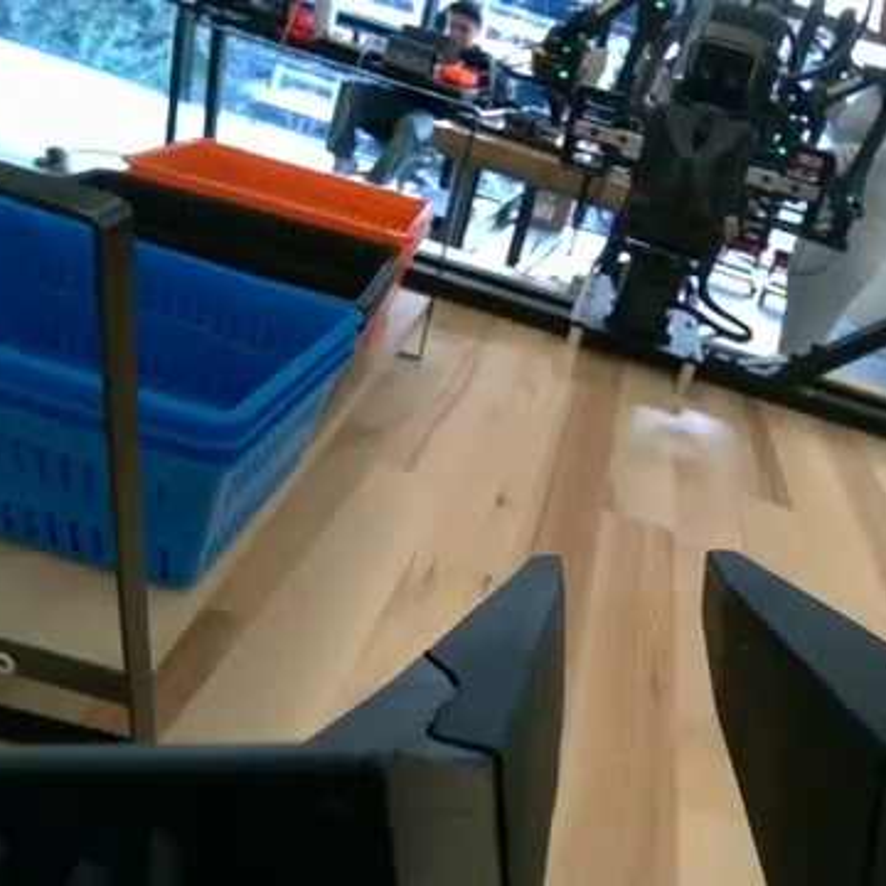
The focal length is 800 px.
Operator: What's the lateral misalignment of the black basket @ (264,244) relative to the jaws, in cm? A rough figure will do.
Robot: 17 centimeters to the left.
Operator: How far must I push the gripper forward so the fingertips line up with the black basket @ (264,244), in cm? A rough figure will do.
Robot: About 35 centimeters.
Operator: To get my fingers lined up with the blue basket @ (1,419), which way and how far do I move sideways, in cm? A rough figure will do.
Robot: 17 centimeters to the left.
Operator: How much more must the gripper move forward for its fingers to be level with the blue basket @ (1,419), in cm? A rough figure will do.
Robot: About 12 centimeters.
